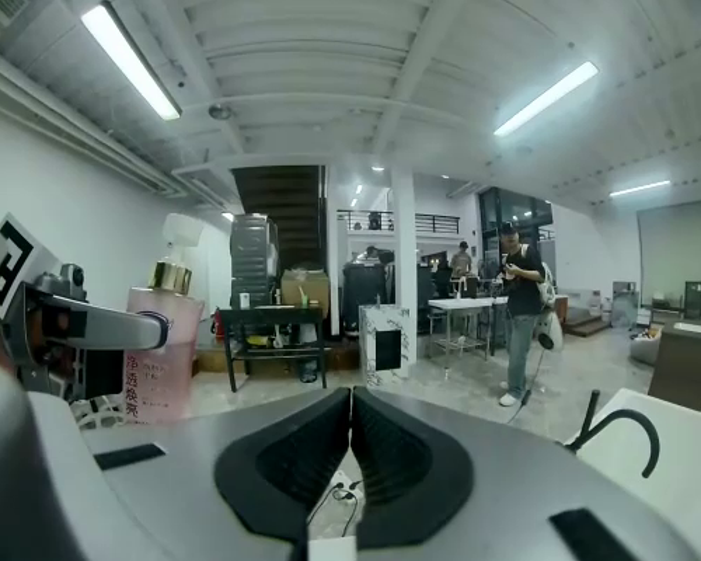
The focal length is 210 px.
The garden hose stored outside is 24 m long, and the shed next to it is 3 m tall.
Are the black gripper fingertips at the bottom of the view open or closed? The black fingertips are closed, with their tips touching.
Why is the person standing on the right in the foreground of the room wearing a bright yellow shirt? The shirt is black, not yellow.
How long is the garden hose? 24 m
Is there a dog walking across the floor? No, there's no dog in view.
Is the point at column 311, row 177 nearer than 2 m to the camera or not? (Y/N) N
